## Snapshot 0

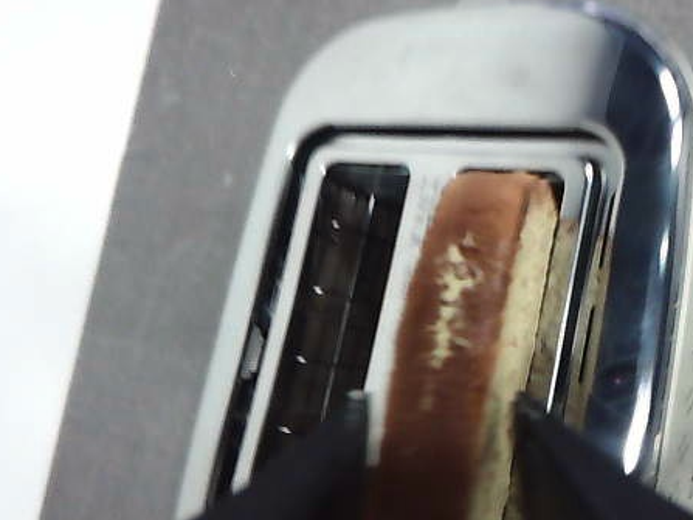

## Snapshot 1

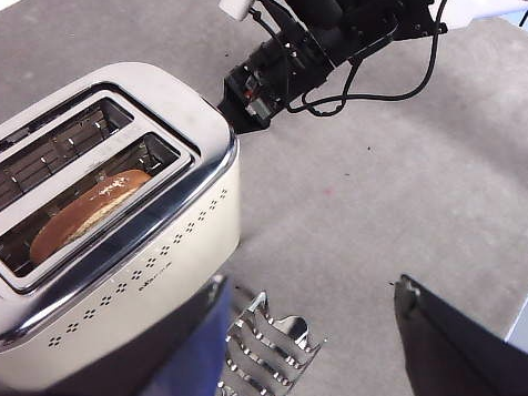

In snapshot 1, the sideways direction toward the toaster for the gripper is left.
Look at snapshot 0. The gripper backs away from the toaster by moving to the left.
